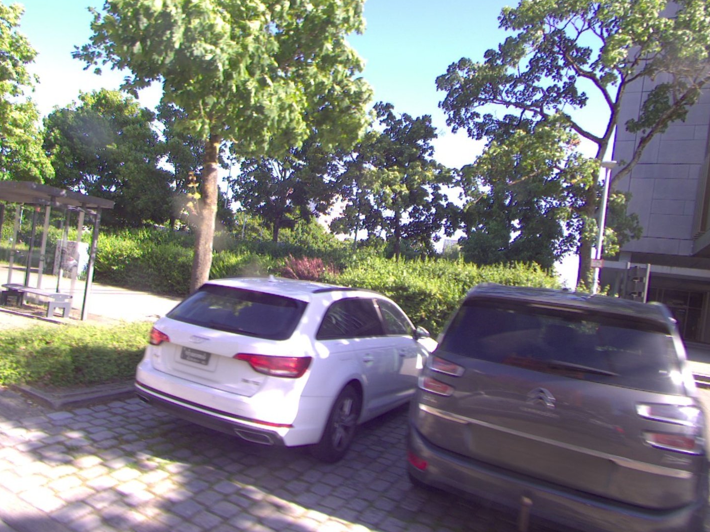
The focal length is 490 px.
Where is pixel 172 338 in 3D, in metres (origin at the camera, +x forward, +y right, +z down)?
(3.81, -1.46, 0.55)

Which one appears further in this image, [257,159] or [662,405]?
[257,159]

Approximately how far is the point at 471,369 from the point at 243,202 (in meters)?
21.9

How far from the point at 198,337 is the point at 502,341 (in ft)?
7.40

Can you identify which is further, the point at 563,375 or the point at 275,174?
the point at 275,174

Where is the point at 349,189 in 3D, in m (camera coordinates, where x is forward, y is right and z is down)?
(20.83, -0.27, -3.06)

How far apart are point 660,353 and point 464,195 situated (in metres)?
12.4

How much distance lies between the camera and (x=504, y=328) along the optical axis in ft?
10.5

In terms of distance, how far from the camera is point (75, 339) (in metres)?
5.51

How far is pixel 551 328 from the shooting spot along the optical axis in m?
3.49

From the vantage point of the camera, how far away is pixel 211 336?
369 cm

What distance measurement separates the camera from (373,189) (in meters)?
16.8

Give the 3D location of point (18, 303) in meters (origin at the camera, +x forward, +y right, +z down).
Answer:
(9.98, -7.22, 0.77)

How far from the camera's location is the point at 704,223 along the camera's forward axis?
2344 cm

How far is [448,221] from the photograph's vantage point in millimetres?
19922

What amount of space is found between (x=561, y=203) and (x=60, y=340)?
51.5 ft

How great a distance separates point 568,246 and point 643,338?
734 inches

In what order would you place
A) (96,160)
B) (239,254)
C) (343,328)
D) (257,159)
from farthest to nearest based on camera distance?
(96,160), (239,254), (257,159), (343,328)

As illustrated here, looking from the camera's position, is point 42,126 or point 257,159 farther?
point 42,126

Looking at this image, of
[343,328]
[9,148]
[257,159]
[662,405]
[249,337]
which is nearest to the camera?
[662,405]

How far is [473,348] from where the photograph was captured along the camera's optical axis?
3322mm

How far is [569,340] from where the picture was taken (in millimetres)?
3377

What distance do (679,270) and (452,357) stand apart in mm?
26211
